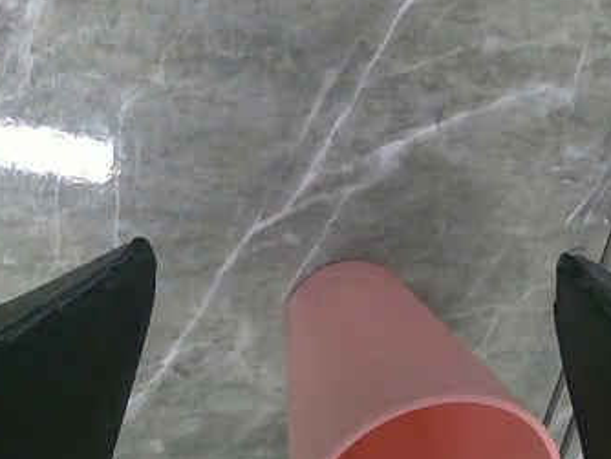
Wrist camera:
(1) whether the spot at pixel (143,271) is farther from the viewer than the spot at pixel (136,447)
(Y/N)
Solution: N
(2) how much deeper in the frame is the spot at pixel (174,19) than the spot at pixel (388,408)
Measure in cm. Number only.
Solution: 7.2
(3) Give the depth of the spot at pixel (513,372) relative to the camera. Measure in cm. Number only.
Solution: 36.9
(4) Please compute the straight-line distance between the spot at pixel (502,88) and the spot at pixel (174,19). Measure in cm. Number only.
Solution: 14.3
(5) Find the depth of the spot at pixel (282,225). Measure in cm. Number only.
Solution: 31.9
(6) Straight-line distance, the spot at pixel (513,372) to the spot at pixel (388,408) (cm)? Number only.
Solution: 18.3
